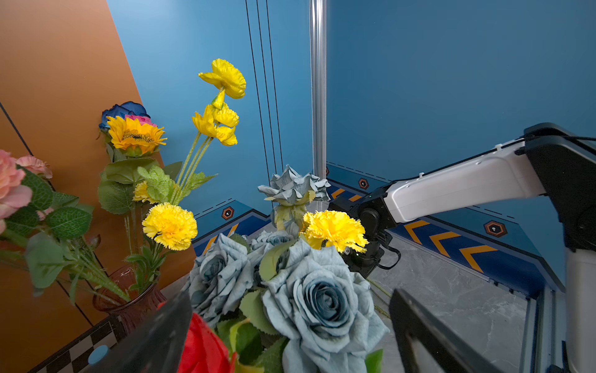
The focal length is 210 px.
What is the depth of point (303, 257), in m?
0.178
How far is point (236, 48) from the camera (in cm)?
59.0
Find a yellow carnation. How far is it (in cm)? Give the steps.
Position in the image: (168, 223)
Endpoints: (162, 243), (180, 207)
Size in pixels = √((180 - 162)² + (243 - 207)²) = 40 px
True size ≈ 5.7 cm
Depth = focal length · true size / size in pixels = 210 · 5.7 / 40 = 29.9 cm
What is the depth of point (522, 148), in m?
0.241
